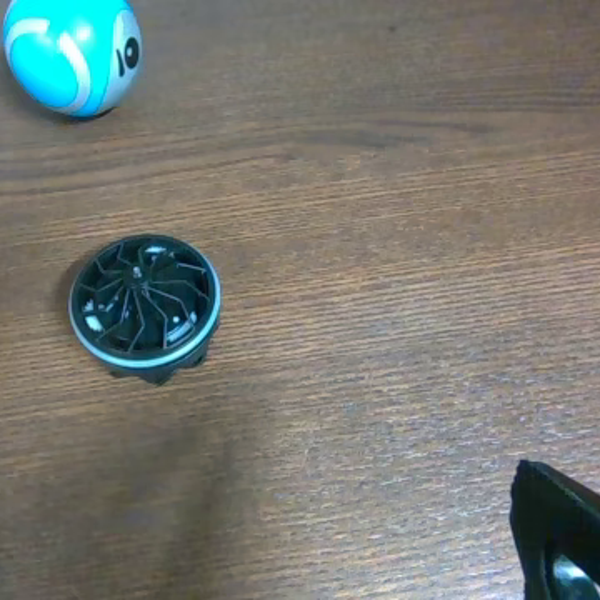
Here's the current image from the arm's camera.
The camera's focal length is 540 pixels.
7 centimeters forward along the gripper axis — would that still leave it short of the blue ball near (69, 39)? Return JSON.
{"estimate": true}
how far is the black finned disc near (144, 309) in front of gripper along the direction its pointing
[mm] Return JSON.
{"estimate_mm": 94}
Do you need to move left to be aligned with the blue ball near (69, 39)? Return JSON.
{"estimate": true}
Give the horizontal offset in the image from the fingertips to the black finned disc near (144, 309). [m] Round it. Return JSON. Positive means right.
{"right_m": -0.03}
